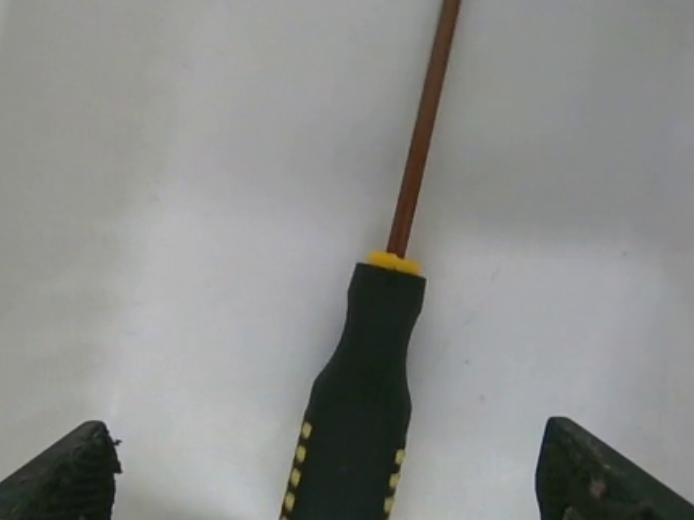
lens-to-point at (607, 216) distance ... 16.3 centimetres.
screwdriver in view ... True.
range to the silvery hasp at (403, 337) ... No silvery hasp in view.
